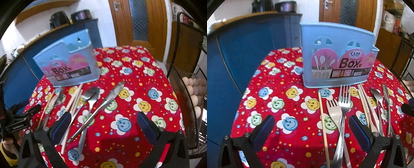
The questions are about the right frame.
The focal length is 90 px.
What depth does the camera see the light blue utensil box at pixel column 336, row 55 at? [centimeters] around 15.3 cm
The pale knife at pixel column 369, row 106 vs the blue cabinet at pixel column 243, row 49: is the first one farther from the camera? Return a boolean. false
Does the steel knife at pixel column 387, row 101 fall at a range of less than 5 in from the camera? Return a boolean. false
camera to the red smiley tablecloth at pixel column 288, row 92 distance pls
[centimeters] around 19.9 cm
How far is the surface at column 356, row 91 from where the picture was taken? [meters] around 0.201 m
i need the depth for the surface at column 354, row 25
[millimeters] around 1001 mm
